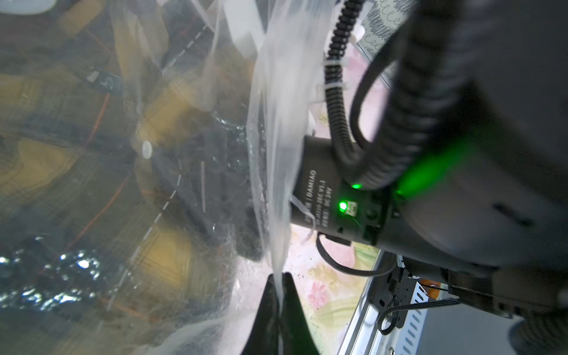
Q: What's the distance from my viewpoint to point (397, 323) in inches? Roughly is fine.
A: about 11 inches
Q: How far apart, point to point, are point (371, 215) and point (261, 312) in inches? Roughly is fine.
A: about 2 inches
Q: Which has the larger depth value, point (309, 279) or point (371, 215)?
A: point (309, 279)
Q: Looking at this photo, what's the depth of point (284, 287) in inches? Roughly is fine.
A: about 3 inches
